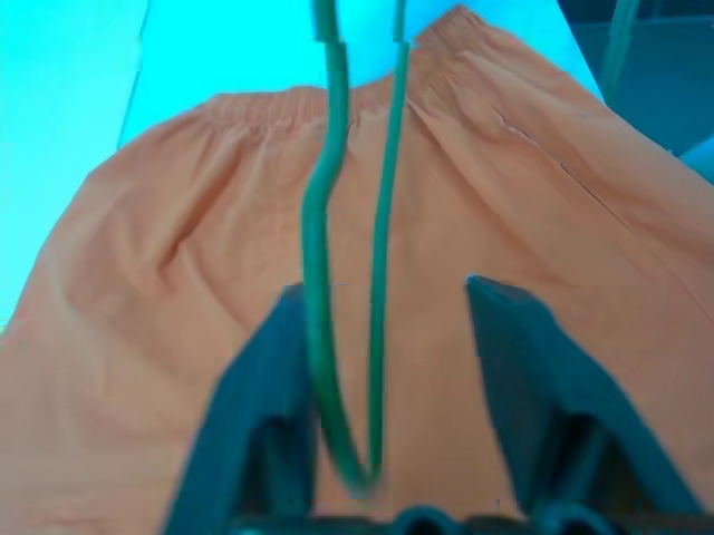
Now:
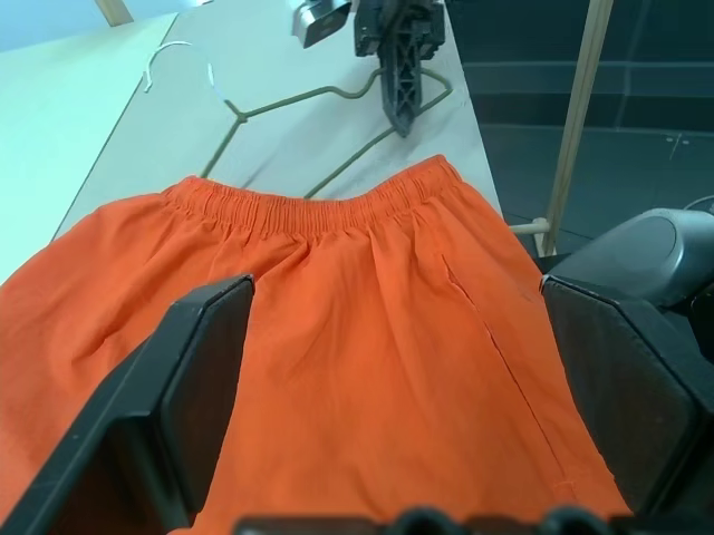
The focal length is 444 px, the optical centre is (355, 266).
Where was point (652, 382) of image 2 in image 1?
on the gripper
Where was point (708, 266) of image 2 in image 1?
out of view
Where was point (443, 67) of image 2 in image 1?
out of view
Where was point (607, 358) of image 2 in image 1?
on the gripper
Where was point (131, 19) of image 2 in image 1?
out of view
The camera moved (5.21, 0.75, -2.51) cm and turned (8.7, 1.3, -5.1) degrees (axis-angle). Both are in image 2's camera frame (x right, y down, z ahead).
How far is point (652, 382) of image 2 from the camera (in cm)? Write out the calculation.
In image 1: it moves with the camera, so can't triangulate
Depth ≈ 6.7 cm
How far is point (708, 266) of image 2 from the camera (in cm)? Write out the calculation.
In image 1: out of view, so can't triangulate
Depth ≈ 35.6 cm
